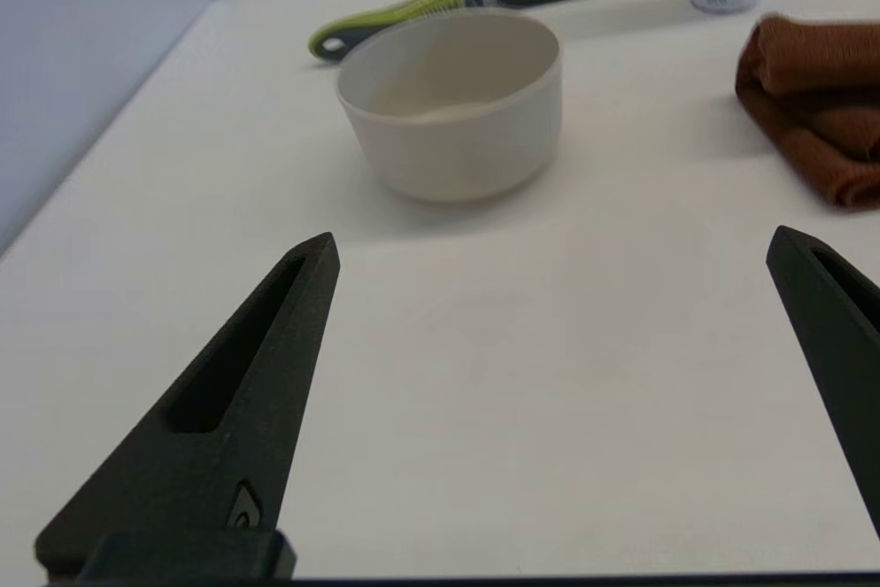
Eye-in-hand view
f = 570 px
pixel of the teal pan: No teal pan visible
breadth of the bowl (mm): 100
